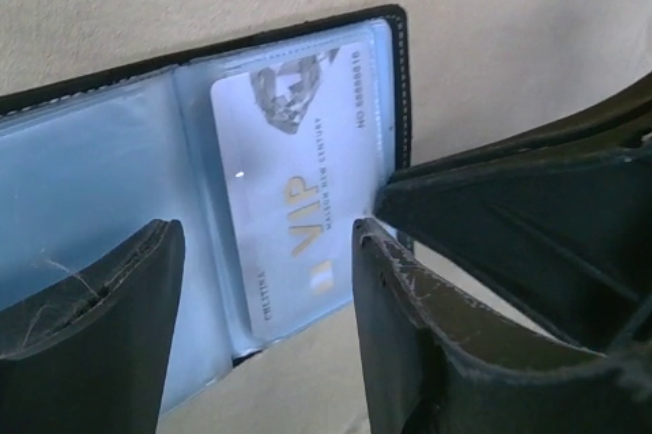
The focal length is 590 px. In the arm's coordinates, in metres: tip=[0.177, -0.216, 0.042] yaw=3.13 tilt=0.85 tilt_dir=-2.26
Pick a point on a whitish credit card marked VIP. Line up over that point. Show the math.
Whitish credit card marked VIP: pixel (296, 184)
Going straight down, the gripper lands at: (218, 207)
Error right in the image: about 0.026 m
Error up in the image: about 0.003 m
Image right, in the arm's axes = (cos(yaw), sin(yaw)) = (cos(3.13), sin(3.13)) = (-1.000, 0.012)
Image up, in the arm's axes = (-sin(yaw), cos(yaw)) = (-0.012, -1.000)
Move = error right * image right + error up * image up = 0.026 * (-1.000, 0.012) + 0.003 * (-0.012, -1.000) = (-0.026, -0.003) m
New position = tip + move = (0.177, -0.216) + (-0.026, -0.003) = (0.151, -0.219) m
Length of the move = sqrt((-0.026)^2 + (-0.003)^2) = 0.026 m
Lined up before moving (within 0.02 m)? 0.026 >= 0.02, so no
